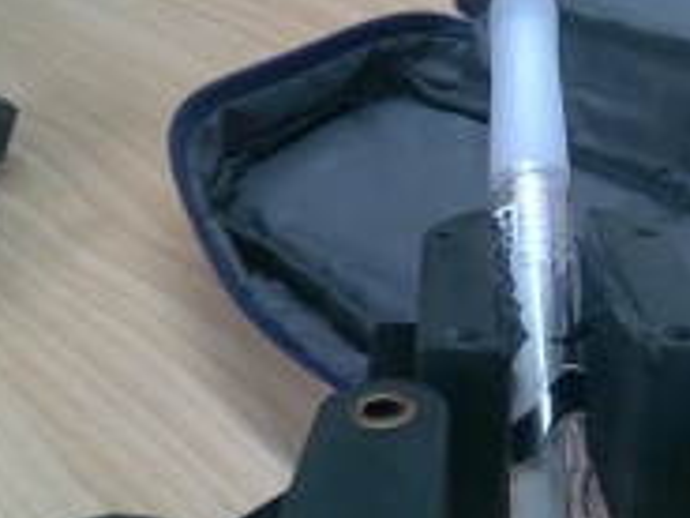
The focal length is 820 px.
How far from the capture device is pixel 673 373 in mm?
69

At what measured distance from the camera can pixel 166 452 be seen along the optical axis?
0.736 ft

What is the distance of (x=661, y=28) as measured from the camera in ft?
0.771

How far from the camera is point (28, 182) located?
32.6 centimetres

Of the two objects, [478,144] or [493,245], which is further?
[478,144]

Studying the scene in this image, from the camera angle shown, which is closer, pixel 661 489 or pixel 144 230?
pixel 661 489

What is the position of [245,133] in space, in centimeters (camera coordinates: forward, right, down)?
(27.1, -3.1, -4.1)

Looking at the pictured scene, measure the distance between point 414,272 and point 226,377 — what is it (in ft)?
0.197

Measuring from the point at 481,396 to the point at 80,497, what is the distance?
17.3 cm

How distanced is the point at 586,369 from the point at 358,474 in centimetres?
3.6

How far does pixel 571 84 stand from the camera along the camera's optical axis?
0.863 feet

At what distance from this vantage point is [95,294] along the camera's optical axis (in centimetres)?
27.3

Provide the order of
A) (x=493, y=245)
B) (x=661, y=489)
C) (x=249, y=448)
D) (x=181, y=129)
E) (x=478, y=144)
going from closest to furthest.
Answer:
(x=661, y=489) → (x=493, y=245) → (x=249, y=448) → (x=181, y=129) → (x=478, y=144)

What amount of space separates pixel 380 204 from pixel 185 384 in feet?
0.256

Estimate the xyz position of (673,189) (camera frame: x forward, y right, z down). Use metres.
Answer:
(0.231, 0.097, -0.021)

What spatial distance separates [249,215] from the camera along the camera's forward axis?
258mm

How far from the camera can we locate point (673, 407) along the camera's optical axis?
70 mm

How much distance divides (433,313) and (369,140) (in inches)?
8.05

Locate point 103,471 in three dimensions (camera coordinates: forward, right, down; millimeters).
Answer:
(225, -61, 55)

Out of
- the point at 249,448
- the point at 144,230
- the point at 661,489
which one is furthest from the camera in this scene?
the point at 144,230

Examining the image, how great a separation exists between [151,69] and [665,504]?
1.079ft

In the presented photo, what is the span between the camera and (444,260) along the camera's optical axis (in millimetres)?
90

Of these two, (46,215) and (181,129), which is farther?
(46,215)
